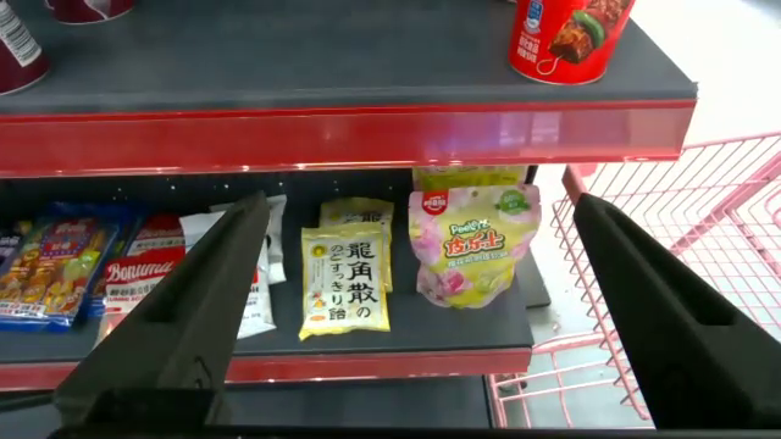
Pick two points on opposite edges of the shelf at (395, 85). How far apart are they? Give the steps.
Physical span ≈ 42.5 cm
Edge pixels: (32, 88), (691, 83)
Apparent span = √((691 − 32)² + (88 − 83)²) = 659 px
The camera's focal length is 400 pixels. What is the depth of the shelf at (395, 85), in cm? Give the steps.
Depth = focal length × physical span / apparent span = 400 × 42.5 / 659 = 25.8 cm
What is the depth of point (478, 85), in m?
0.25
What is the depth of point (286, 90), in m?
0.25
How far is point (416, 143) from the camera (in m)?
0.26
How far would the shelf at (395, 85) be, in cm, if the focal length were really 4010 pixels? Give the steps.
Depth = focal length × physical span / apparent span = 4010 × 42.5 / 659 = 258.6 cm
